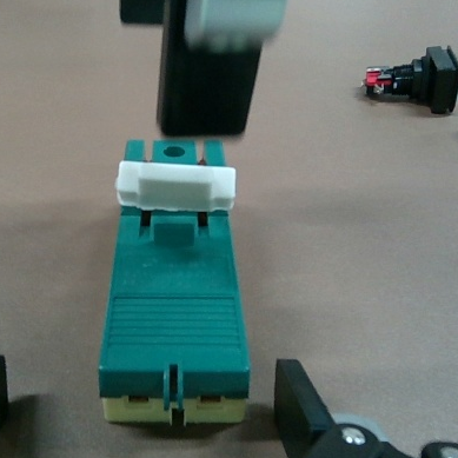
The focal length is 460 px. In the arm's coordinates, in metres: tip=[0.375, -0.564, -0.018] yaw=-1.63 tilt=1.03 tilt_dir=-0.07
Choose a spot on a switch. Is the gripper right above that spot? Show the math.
Switch: at (171, 313)
Going straight down, the gripper lands at: (141, 384)
Error right in the picture ≈ 0.011 m
Error up in the picture ≈ 0.001 m
Picture right, in the arm's axes = (cos(yaw), sin(yaw)) = (cos(-1.63), sin(-1.63)) = (-0.059, -0.998)
Picture up, in the arm's axes = (-sin(yaw), cos(yaw)) = (0.998, -0.059)
Move = error right × picture right + error up × picture up = 0.011 × (-0.059, -0.998) + 0.001 × (0.998, -0.059) = (0.000, -0.011) m
Target = tip + move = (0.375, -0.564) + (0.000, -0.011) = (0.375, -0.575) m
Length of the move = √(0.000² + (-0.011)²) = 0.011 m
Lined up (within 0.02 m)? 0.011 < 0.02, so yes
